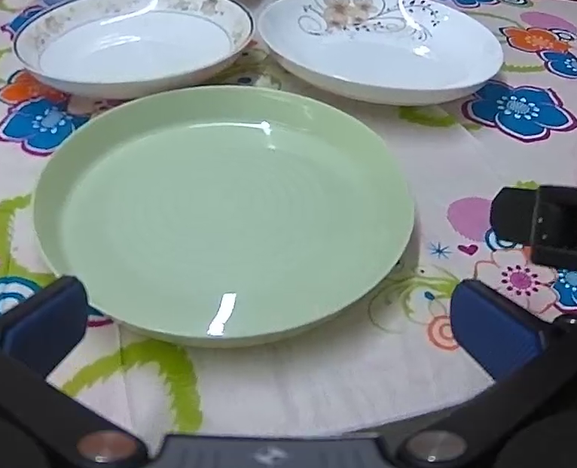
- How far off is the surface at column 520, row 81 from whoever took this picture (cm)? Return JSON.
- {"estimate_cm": 40.0}
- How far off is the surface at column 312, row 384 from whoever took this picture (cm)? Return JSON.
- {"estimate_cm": 20.7}
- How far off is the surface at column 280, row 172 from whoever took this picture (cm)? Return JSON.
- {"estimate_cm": 30.0}
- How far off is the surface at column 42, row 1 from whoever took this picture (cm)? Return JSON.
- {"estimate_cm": 44.0}
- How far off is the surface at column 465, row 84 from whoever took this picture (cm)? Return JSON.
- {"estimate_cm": 32.2}
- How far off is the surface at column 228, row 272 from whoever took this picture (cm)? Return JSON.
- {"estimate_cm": 24.5}
